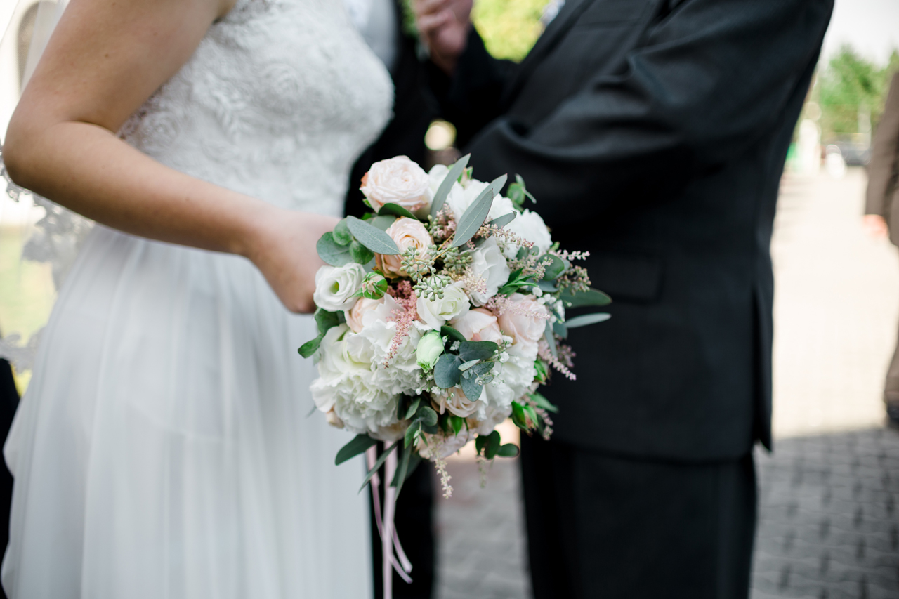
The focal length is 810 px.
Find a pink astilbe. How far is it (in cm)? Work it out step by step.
Location: (402, 316)
Edge pixels: (388, 367), (407, 281)
Apparent size = sqrt((407 - 388)^2 + (367 - 281)^2) = 88 px
True size: about 6.9 cm
Distance = focal length * true size / apparent size = 810 * 6.9 / 88 = 63.5 cm
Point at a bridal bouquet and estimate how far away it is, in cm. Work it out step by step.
Location: (442, 317)
Edge pixels: (397, 490), (466, 156)
Apparent size = sqrt((466 - 397)^2 + (490 - 156)^2) = 341 px
True size: about 27.5 cm
Distance = focal length * true size / apparent size = 810 * 27.5 / 341 = 65.3 cm
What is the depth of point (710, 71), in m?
0.864
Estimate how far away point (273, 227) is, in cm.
71.0
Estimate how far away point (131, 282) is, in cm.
80.5
